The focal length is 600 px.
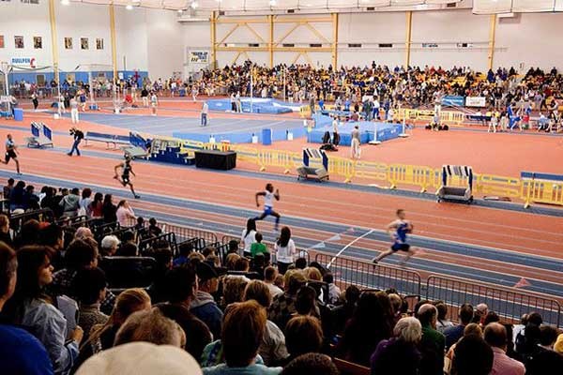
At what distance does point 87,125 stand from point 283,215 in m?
27.3

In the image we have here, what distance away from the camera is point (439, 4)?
48.7m

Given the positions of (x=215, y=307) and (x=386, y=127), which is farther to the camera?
(x=386, y=127)

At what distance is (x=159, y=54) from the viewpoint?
7025cm

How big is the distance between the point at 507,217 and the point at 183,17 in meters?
59.9

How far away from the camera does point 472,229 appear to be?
1842cm

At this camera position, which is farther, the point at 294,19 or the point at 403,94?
the point at 294,19

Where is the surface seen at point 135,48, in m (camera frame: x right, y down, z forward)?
(-16.47, -15.73, 67.88)

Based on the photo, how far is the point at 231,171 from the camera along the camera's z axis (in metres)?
27.0

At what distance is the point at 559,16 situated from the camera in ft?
168

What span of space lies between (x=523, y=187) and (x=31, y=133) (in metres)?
29.6

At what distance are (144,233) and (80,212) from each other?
2645mm

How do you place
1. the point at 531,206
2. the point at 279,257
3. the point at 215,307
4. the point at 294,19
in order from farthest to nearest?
the point at 294,19 → the point at 531,206 → the point at 279,257 → the point at 215,307

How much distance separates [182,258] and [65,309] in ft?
16.7

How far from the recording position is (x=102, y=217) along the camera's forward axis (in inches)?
561

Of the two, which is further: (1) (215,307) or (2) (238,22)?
(2) (238,22)

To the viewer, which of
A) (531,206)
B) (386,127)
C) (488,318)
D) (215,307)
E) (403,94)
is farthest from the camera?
(403,94)

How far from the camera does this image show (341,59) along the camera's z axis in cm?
6378

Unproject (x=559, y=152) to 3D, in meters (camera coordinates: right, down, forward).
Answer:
(14.74, -1.86, 31.86)

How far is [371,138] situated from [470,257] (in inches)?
777

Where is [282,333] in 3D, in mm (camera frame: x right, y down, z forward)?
(13, 1357, 5594)

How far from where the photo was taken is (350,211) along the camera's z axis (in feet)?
66.6

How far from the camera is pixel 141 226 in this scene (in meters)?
14.5
